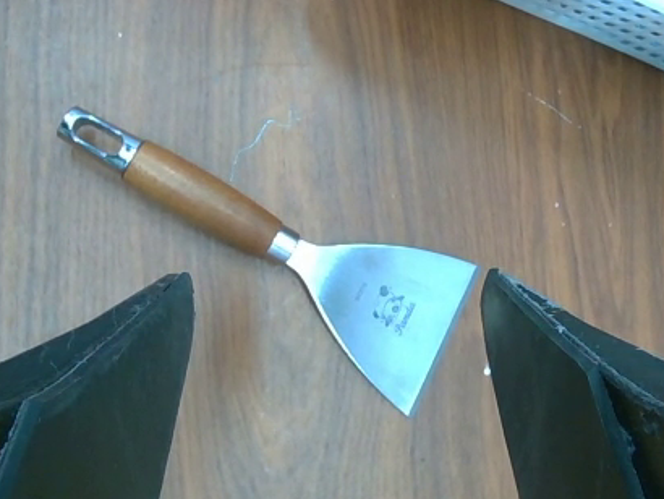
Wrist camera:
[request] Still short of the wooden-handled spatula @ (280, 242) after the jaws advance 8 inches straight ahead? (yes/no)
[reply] No
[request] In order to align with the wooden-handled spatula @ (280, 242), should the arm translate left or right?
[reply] Left
